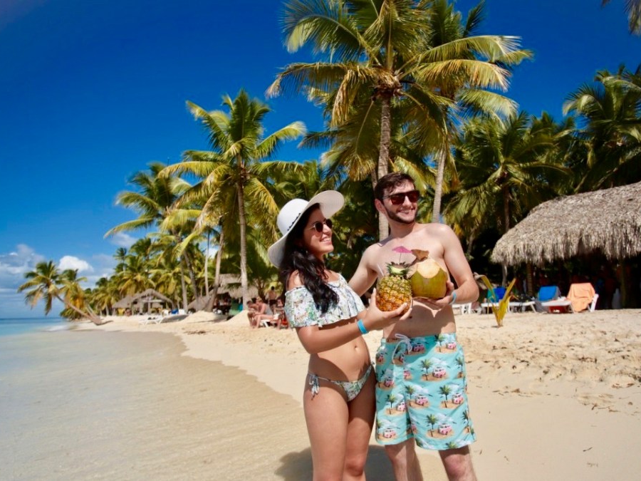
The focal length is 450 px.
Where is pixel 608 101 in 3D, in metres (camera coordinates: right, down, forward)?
(12.55, -6.06, 18.76)

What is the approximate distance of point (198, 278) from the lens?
144 feet

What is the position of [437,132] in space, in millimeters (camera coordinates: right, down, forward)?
(3116, -2855, 11713)

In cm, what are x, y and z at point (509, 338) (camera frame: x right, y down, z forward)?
(296, 154, 683)

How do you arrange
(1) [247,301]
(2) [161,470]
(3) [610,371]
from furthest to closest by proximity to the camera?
(1) [247,301] → (3) [610,371] → (2) [161,470]

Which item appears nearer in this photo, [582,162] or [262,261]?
[582,162]

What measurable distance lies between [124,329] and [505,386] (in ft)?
95.4

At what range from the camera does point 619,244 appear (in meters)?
12.0

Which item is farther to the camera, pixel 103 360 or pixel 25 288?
pixel 25 288

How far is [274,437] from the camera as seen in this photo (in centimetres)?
369

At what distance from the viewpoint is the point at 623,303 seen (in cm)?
1351

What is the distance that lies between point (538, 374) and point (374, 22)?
29.7 feet

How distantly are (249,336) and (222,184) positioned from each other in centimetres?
867

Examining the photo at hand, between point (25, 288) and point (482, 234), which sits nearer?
point (482, 234)

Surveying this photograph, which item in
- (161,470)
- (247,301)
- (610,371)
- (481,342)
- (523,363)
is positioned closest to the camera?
(161,470)

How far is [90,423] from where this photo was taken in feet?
15.6

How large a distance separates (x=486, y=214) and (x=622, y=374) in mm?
18364

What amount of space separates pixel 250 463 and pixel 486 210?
64.4 feet

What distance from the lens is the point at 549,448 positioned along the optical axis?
270cm

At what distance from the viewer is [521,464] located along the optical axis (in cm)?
258

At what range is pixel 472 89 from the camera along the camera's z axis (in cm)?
1565

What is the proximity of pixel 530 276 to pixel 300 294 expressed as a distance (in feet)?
58.7

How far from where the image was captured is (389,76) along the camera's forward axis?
1073cm
